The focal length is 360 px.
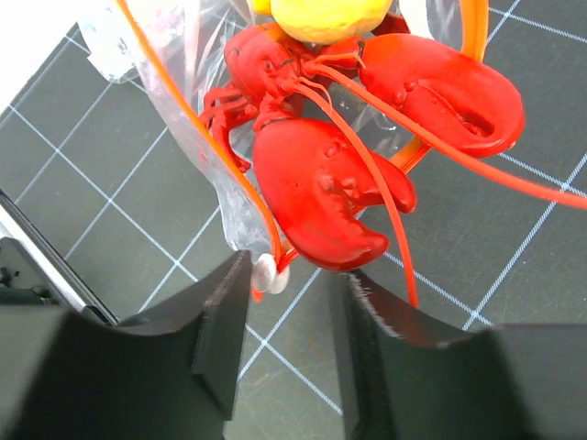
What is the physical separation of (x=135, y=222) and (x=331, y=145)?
0.260 m

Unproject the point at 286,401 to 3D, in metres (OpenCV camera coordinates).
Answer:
(-0.006, 0.130, 0.256)

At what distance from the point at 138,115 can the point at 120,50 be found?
0.063 metres

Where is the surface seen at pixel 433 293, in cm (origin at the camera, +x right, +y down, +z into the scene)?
(9.6, 5.1, 24.8)

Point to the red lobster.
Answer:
(354, 138)

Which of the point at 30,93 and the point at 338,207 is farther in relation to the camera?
the point at 30,93

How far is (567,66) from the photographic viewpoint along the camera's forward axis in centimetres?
26.3

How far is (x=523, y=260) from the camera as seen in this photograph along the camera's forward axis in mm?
238

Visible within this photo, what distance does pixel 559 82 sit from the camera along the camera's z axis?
262 mm

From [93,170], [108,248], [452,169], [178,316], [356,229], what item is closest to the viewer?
[178,316]

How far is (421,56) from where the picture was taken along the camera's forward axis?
13.4cm

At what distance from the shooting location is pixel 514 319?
0.757ft

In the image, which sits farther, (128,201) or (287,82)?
(128,201)

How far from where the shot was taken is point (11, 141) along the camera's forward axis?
410mm

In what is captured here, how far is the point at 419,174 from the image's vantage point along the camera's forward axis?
272 millimetres

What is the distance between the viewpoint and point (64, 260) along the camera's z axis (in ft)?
1.137

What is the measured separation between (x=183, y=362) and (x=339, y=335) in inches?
2.45

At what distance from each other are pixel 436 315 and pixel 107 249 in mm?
288
